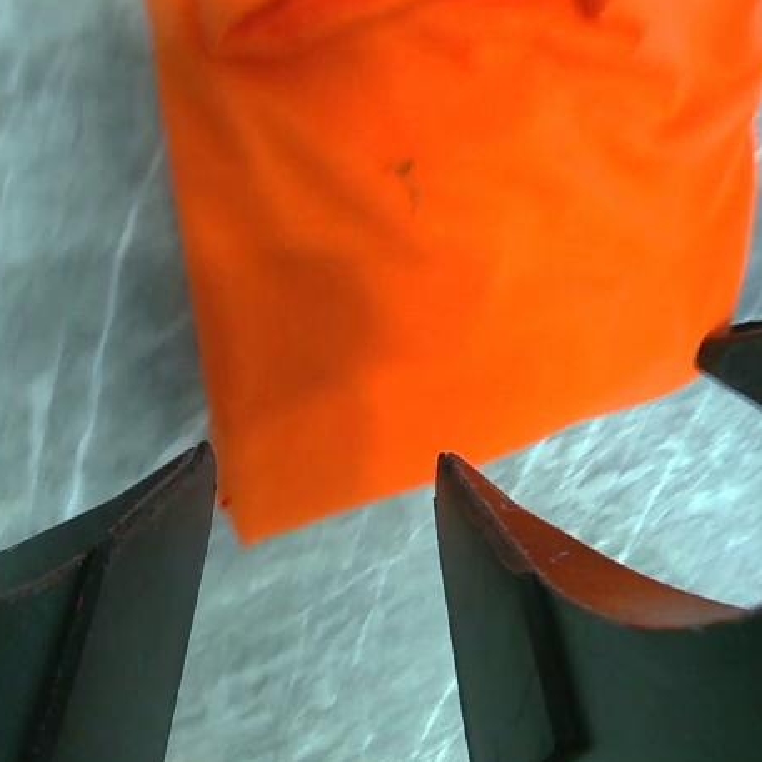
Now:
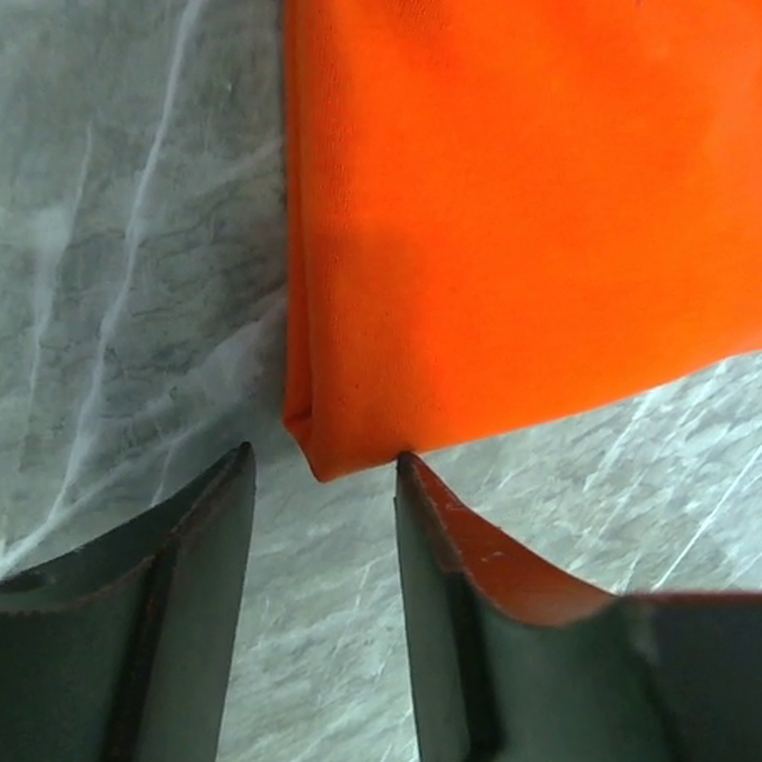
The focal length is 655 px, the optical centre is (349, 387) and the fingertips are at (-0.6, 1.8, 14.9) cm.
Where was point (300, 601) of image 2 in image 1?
[252, 643]
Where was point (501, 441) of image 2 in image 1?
[403, 500]
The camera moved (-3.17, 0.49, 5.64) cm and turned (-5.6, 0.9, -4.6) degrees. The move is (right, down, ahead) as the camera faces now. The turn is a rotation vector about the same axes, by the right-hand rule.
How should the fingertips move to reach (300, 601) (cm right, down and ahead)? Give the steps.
In image 1: (252, 643)
Lens distortion: small
Corrected for the turn = (252, 643) rotated by (5.6, -0.9, 4.6) degrees = (228, 564)
Shift in x = 228 - 300 = -72 px
Pixels from centre = 228 - 349 = -121 px
Depth = (focal length × move right - pixels from centre × move ahead) / shift = (655 × (-3.17) - (-121) × 5.64) / (-72) = (-2076.35 - (-682.44)) / (-72) = -1393.91 / (-72) = 19.4 cm
Right of the camera = (x - centre x) × depth / focal length = (300 - 349) × 19.4 / 655 = -1.5 cm
Down from the camera = (y - centre y) × depth / focal length = (601 - 387) × 19.4 / 655 = 6.3 cm
Offset = (right, down, depth) - fingertips = (-1.5, 6.3, 19.4) - (-0.6, 1.8, 14.9) = (-0.9, 4.5, 4.5) cm
Between the fingers? no
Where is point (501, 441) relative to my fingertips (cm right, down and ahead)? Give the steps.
In image 1: (403, 500)
Lens distortion: small
Corrected for the turn = (403, 500) rotated by (5.6, -0.9, 4.6) degrees = (386, 438)
Shift in x = 386 - 501 = -115 px
Pixels from centre = 386 - 349 = 37 px
Depth = (focal length × move right - pixels from centre × move ahead) / shift = (655 × (-3.17) - 37 × 5.64) / (-115) = (-2076.35 - 208.68) / (-115) = -2285.03 / (-115) = 19.9 cm
Right of the camera = (x - centre x) × depth / focal length = (501 - 349) × 19.9 / 655 = 4.6 cm
Down from the camera = (y - centre y) × depth / focal length = (441 - 387) × 19.9 / 655 = 1.6 cm
Offset = (right, down, depth) - fingertips = (4.6, 1.6, 19.9) - (-0.6, 1.8, 14.9) = (5.2, -0.2, 5.0) cm
Between the fingers? no
